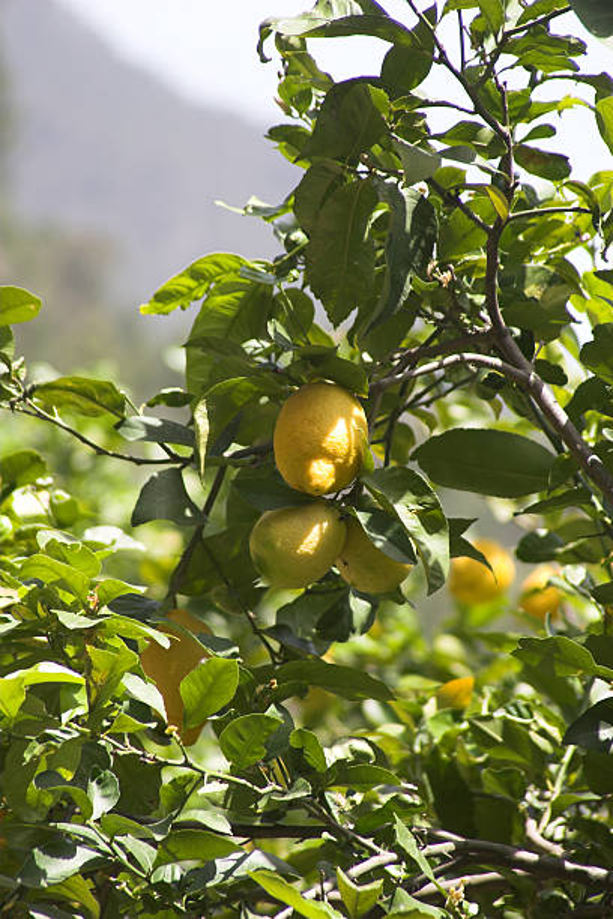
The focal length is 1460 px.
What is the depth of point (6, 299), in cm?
108.2
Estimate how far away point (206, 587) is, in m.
1.18
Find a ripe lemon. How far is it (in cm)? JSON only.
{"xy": [175, 667], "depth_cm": 106.3}
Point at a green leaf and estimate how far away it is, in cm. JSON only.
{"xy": [343, 250], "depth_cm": 97.6}
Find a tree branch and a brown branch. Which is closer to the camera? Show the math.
Tree branch: pixel (452, 362), depth: about 97.4 cm
Brown branch: pixel (92, 443), depth: about 109.8 cm
Depths: 97.4 < 109.8
Closer to the camera: tree branch
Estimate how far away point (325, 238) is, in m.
0.97
